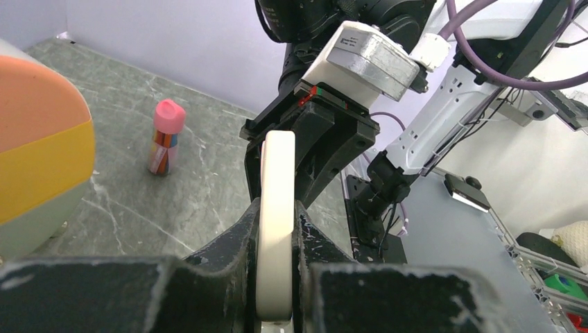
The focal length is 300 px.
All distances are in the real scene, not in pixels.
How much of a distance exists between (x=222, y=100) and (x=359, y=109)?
2.126 ft

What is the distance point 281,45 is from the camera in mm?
715

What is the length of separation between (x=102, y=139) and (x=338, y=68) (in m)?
0.472

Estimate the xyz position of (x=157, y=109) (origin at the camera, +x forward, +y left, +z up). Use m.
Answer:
(0.426, 0.194, 0.085)

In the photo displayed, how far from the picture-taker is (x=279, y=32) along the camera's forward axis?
0.814 ft

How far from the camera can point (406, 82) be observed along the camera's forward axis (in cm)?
17.1

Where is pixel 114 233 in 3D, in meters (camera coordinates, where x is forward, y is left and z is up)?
(0.399, 0.241, -0.087)

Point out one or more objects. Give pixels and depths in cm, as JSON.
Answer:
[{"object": "pink-capped tube", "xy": [165, 142], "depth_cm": 45.6}, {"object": "case", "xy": [276, 209], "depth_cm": 10.4}]

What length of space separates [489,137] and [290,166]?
1.248m

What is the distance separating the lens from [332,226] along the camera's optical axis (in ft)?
1.916

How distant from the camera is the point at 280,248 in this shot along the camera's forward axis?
0.282 ft

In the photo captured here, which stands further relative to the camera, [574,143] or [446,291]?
[574,143]

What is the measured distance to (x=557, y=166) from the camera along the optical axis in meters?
1.221

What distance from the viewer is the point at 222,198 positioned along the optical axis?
52.1cm

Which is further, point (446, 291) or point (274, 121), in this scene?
point (274, 121)

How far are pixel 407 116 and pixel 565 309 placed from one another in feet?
1.916

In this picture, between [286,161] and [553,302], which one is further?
[553,302]

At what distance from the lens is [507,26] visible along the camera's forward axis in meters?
0.353
